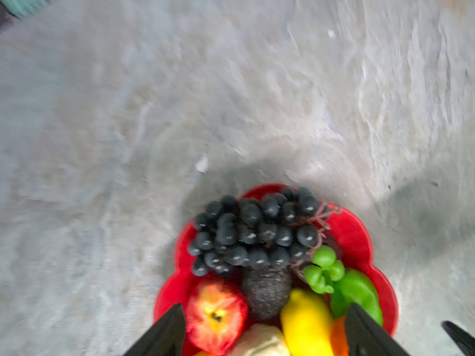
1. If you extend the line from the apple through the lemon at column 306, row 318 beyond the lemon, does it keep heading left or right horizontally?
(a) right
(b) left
a
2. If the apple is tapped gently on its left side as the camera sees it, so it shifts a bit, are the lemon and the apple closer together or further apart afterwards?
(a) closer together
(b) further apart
a
